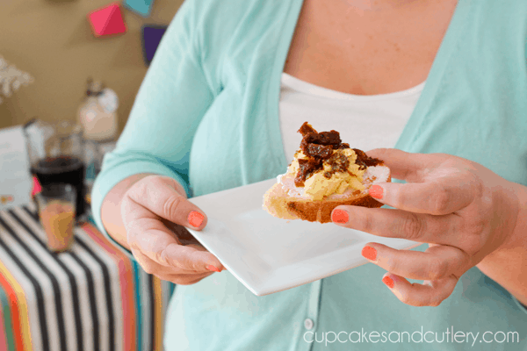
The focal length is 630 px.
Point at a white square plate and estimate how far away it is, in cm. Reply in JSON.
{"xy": [277, 241], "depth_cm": 50.4}
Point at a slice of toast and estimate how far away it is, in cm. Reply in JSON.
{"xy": [322, 208], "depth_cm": 49.4}
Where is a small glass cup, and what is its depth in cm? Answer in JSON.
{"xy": [57, 214], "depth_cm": 83.4}
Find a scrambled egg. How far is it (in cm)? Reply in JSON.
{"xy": [335, 180], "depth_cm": 48.8}
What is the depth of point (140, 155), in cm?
58.9
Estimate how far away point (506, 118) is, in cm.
50.0
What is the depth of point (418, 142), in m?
0.51
